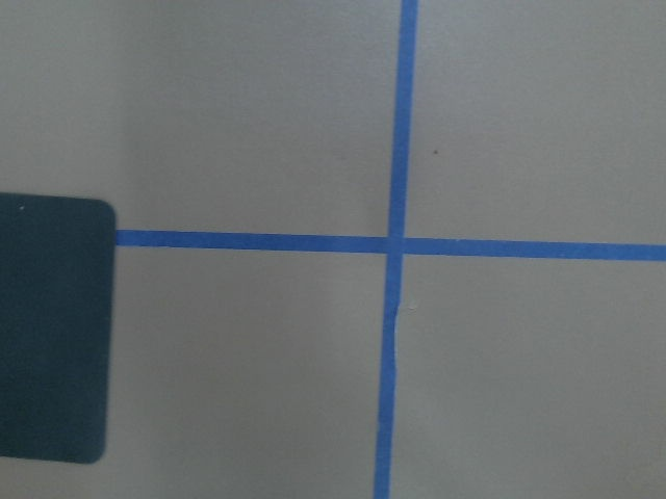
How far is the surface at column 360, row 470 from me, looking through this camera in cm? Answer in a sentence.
The scene depth at the surface at column 360, row 470 is 30.3 centimeters.
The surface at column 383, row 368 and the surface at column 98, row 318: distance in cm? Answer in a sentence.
The surface at column 383, row 368 and the surface at column 98, row 318 are 17.8 centimeters apart.
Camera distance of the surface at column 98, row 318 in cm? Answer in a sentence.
From where the picture was taken, the surface at column 98, row 318 is about 29.3 centimeters away.
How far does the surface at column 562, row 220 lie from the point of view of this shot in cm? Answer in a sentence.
The camera sees the surface at column 562, row 220 at a depth of 29.2 centimeters.
